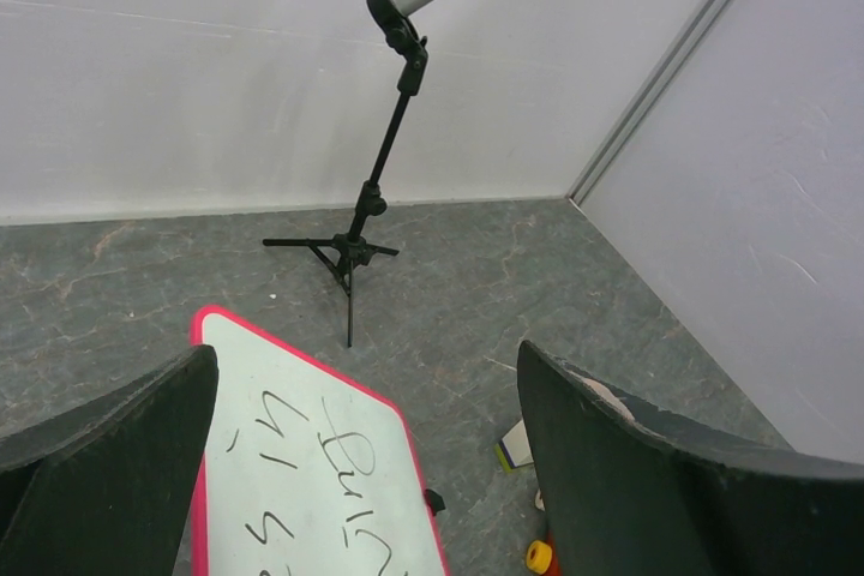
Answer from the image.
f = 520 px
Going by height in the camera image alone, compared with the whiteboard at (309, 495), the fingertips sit higher.
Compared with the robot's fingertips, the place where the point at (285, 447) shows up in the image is lower.
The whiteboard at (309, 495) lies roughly 9 inches from the fingertips.
